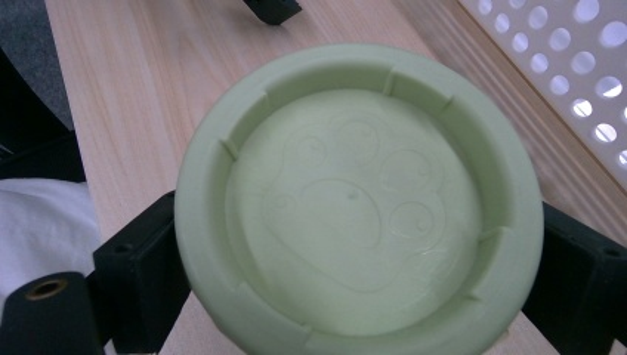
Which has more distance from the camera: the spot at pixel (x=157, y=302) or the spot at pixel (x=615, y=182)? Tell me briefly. It's the spot at pixel (x=615, y=182).
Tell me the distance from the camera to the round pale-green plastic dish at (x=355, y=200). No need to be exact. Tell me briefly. Estimated at 7 centimeters.
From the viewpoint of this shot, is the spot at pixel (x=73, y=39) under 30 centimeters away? Yes
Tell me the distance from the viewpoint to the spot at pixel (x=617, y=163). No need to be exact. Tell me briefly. The spot at pixel (x=617, y=163) sits about 14 centimeters away.
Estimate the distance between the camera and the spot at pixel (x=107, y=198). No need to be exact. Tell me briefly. 15 centimeters from the camera.
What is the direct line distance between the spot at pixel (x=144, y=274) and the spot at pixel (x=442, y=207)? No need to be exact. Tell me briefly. Straight line: 6 centimeters.
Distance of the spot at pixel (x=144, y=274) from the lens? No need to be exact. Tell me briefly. I'd say 6 centimeters.
